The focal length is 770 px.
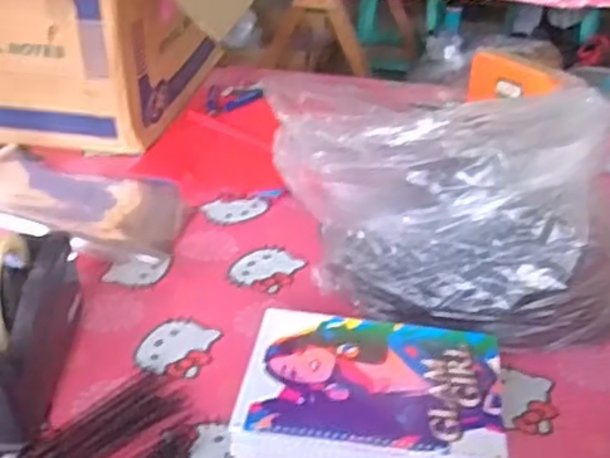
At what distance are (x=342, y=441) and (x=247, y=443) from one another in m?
0.073

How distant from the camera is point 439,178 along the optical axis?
66.1cm

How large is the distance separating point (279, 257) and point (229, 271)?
6.1 cm

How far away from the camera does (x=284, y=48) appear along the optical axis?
2563 millimetres

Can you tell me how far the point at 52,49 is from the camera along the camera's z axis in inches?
40.44

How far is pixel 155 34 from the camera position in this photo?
1.126 m

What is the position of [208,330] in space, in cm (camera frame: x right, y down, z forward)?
(-9.7, 10.1, 77.6)

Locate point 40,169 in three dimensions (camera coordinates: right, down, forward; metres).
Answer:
(-0.369, -0.084, 1.089)

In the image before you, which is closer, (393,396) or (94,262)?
(393,396)

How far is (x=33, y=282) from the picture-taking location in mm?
694

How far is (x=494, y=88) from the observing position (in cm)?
117.6

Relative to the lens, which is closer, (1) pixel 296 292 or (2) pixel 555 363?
(2) pixel 555 363

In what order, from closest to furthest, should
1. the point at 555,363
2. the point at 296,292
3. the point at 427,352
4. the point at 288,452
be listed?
the point at 288,452, the point at 427,352, the point at 555,363, the point at 296,292

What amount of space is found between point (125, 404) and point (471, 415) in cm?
29.7

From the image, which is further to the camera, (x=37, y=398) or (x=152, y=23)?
(x=152, y=23)

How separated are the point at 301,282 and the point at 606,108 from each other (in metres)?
0.356

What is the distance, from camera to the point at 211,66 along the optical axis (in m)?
1.413

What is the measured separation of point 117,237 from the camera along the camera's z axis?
3.212ft

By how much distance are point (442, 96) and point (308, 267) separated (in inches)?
24.27

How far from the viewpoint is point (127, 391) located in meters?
0.695

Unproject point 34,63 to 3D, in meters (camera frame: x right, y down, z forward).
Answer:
(-0.362, -0.222, 1.043)

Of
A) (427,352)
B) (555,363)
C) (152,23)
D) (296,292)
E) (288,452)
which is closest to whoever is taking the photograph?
(288,452)

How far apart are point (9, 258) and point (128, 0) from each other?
1.454 ft
